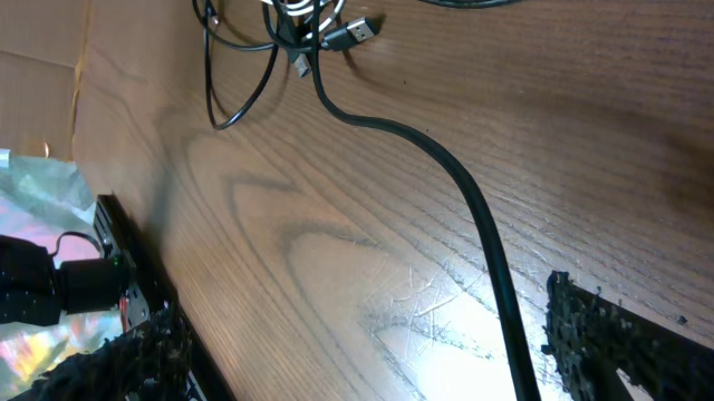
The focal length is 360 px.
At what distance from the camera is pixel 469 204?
0.563ft

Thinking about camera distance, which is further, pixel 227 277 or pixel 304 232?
pixel 227 277

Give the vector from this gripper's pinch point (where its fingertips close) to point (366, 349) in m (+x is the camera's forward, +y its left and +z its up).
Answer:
(0.121, -0.008, -0.055)

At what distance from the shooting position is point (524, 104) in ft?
0.522

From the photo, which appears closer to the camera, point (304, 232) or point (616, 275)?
point (616, 275)

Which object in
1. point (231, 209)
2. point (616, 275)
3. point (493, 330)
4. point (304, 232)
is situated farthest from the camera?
point (231, 209)

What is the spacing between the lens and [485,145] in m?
0.170

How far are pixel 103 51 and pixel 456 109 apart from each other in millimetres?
725

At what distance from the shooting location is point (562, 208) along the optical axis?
14.8 cm

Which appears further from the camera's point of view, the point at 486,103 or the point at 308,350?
the point at 308,350

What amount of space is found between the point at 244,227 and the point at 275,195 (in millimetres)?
51

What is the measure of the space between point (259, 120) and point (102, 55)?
22.02 inches

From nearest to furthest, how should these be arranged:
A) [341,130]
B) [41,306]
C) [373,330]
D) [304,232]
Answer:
1. [373,330]
2. [341,130]
3. [304,232]
4. [41,306]

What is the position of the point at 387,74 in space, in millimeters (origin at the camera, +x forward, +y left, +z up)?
(211, -20, 73)

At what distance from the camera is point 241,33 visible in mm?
325

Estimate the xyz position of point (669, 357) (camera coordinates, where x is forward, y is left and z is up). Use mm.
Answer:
(60, -53, -26)

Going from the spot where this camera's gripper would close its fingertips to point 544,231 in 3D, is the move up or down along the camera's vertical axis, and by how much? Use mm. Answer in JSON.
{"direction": "up", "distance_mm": 21}

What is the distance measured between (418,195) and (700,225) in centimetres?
11.0

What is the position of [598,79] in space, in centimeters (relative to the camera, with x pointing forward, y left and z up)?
(14.1, -9.6, 4.7)

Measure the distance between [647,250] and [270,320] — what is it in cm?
24.1

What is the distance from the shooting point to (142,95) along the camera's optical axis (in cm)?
49.9

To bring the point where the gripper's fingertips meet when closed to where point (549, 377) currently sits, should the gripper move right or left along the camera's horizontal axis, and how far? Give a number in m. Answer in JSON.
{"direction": "right", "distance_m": 0.046}

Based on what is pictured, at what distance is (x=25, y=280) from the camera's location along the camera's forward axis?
1.178 ft

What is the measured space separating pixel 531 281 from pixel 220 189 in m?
0.279

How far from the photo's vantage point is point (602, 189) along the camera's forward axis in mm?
139

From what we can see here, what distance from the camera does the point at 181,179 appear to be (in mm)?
401

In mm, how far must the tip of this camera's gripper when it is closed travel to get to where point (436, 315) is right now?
103
